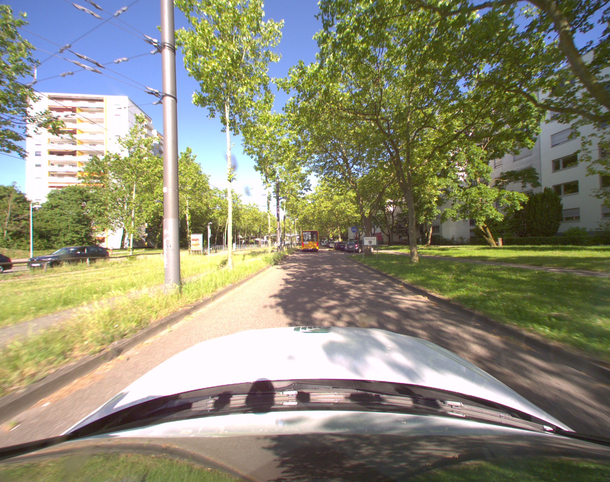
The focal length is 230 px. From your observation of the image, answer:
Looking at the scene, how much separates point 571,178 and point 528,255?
62.8 feet

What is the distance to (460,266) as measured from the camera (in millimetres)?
10527

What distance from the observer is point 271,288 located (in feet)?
24.2

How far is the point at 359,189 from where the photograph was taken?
23871mm

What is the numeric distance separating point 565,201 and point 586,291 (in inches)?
1095

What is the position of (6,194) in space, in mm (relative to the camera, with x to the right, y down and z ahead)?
(-44811, -6548, 33826)

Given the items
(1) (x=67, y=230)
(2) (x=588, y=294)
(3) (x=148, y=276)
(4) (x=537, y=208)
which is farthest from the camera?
(1) (x=67, y=230)

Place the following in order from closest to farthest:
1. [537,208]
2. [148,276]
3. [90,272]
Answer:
[148,276] → [90,272] → [537,208]

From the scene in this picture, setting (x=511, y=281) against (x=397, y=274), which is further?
(x=397, y=274)

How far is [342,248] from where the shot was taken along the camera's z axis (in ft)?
111

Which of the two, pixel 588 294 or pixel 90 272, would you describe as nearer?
pixel 588 294

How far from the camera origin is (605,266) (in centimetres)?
905

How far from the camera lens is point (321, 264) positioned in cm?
1482

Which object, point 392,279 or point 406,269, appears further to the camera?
point 406,269

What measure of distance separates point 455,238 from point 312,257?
26207mm

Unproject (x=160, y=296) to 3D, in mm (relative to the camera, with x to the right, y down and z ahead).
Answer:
(-3327, 1264, 5104)

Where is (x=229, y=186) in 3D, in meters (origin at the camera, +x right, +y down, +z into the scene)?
(-3.54, -2.30, 10.08)

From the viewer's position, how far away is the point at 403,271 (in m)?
8.90

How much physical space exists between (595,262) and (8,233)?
5468 centimetres

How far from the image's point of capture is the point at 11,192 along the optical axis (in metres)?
33.9

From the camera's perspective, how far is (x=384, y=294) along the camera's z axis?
20.9ft

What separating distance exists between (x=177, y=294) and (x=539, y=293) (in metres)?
8.57

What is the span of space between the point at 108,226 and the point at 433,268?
4868cm
